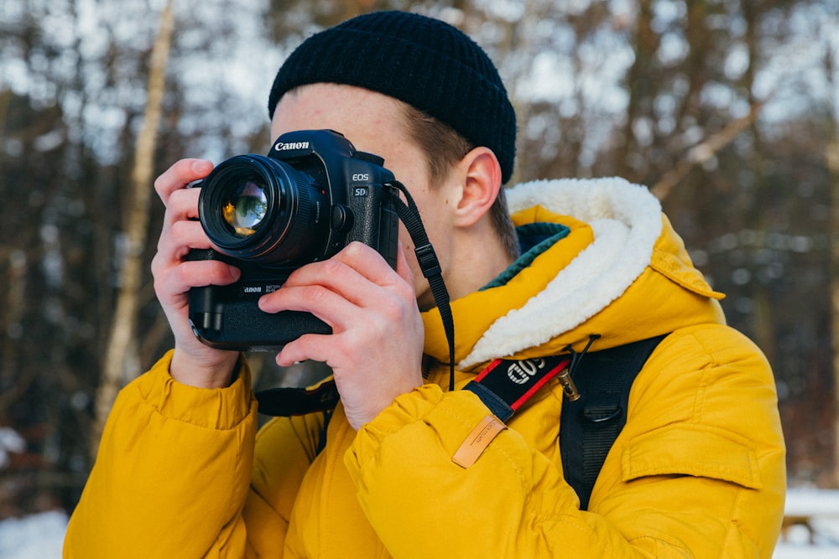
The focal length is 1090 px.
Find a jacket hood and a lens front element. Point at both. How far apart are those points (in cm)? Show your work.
Jacket hood: pixel (583, 276), depth: about 88.3 cm
Lens front element: pixel (246, 208), depth: about 77.8 cm
Offset in the image plane: about 26.2 cm
Depth offset = 88.3 - 77.8 = 10.5 cm
Straight-line distance = sqrt(offset in the image plane^2 + depth offset^2) = sqrt(26.2^2 + 10.5^2) = 28.2 cm
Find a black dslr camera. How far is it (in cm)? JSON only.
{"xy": [285, 230], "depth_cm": 74.7}
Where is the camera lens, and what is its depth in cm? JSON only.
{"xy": [265, 211], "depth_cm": 75.4}
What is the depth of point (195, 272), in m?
0.81
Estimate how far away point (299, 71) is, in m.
0.94
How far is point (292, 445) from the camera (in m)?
0.98
